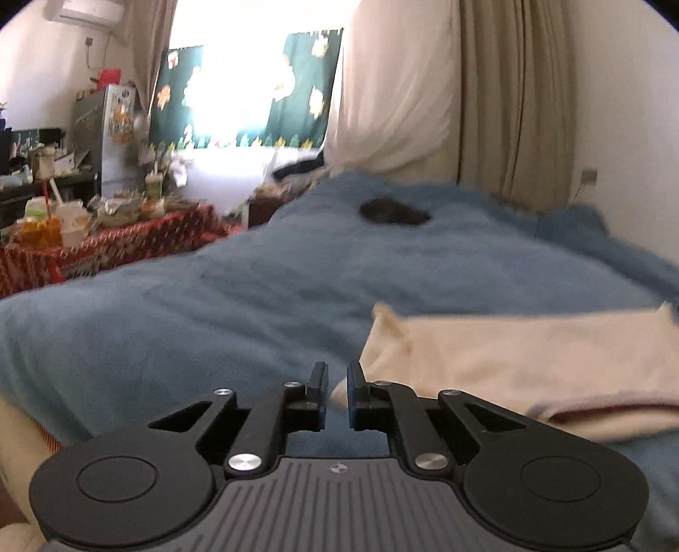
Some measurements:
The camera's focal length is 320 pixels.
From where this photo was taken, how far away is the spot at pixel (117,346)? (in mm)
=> 160 mm.
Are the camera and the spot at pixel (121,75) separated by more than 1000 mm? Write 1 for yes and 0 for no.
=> 1
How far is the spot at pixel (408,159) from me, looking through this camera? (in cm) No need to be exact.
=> 175 cm.
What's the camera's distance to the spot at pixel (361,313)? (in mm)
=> 360 mm.
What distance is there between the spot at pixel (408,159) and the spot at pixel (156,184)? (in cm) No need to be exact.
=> 141 cm.
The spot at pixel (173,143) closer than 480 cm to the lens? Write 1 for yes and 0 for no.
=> 1
